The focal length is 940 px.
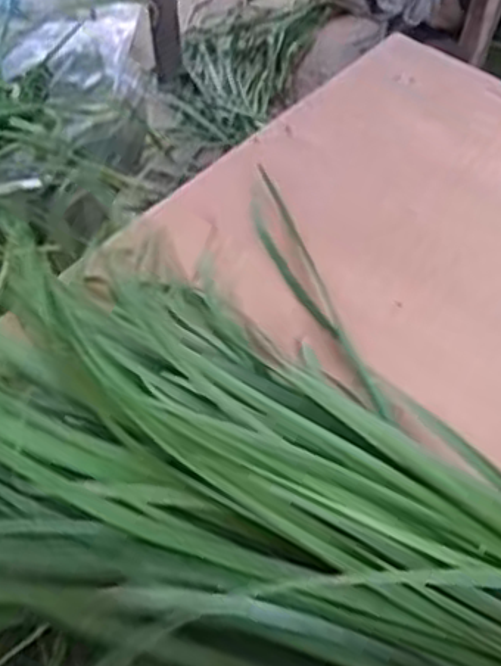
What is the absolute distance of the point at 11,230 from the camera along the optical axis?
0.849 meters

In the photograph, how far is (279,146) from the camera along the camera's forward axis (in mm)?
674

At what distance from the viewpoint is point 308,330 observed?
564 mm

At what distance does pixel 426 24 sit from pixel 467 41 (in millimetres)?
433

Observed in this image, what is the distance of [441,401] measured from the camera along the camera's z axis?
540 millimetres

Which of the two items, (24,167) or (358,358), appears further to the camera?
(24,167)

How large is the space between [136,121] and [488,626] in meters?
0.718

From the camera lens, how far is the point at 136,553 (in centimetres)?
37.7

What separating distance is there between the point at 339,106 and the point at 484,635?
0.448 meters

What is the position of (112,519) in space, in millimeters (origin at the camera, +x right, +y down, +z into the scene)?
(-56, 76, 389)

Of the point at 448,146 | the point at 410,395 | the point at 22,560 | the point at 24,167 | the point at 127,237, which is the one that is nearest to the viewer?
the point at 22,560

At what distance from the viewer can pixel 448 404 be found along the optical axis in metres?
0.538

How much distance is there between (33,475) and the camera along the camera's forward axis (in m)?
0.398

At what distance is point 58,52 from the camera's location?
35.45 inches

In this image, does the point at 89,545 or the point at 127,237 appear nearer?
the point at 89,545

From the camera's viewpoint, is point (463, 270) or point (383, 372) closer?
point (383, 372)

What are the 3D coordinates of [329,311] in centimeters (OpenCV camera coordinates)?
(4.8, -1.3, 57.4)

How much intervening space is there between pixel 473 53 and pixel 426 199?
18.19 inches

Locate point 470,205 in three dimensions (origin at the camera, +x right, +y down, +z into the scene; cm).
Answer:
(15.2, -8.8, 64.0)

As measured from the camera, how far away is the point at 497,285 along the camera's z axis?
596 mm

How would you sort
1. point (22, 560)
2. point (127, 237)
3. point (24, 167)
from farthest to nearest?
1. point (24, 167)
2. point (127, 237)
3. point (22, 560)

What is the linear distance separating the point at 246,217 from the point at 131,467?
0.273 m

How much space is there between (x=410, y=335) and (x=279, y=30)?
102.8 centimetres
